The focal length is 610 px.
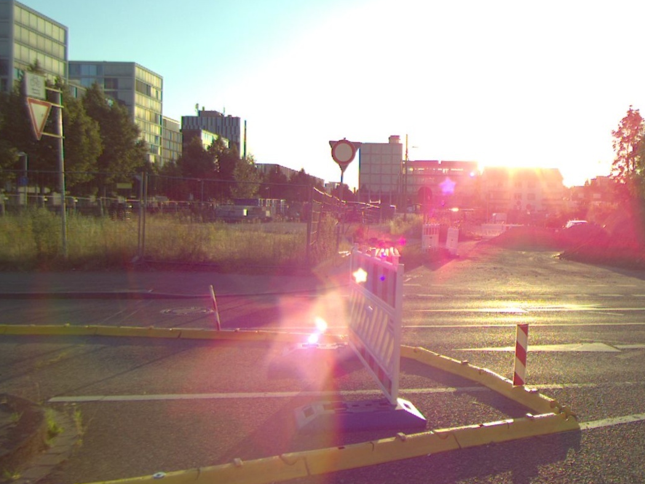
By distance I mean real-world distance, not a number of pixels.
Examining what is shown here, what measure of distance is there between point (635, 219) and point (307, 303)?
49.5ft

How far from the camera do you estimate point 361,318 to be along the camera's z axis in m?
5.28

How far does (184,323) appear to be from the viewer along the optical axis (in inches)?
306

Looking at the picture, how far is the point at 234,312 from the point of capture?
28.6 ft

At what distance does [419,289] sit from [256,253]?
4.67m

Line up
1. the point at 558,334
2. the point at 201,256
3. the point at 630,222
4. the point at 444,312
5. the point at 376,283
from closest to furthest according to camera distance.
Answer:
1. the point at 376,283
2. the point at 558,334
3. the point at 444,312
4. the point at 201,256
5. the point at 630,222

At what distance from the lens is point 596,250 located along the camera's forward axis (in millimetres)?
20715

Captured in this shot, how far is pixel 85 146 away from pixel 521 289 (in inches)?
2104

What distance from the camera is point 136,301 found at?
9.88m

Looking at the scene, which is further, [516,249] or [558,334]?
[516,249]

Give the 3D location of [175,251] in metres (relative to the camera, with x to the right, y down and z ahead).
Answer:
(-3.13, 0.19, 13.96)

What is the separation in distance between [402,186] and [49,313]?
54679 millimetres

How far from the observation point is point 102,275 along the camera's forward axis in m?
12.0

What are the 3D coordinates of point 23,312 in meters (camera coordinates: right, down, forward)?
(-3.87, 0.88, 8.77)

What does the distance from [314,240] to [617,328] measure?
9312mm

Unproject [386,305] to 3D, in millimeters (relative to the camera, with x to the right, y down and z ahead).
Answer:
(459, 435, 4289)

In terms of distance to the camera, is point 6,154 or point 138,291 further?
point 6,154

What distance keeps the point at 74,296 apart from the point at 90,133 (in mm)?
52539

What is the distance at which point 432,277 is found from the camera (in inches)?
537

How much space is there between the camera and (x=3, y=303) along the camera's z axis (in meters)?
9.75

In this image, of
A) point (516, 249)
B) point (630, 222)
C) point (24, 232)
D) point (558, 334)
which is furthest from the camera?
point (516, 249)

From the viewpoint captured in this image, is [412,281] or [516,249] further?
[516,249]

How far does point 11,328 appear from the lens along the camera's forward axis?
754 centimetres
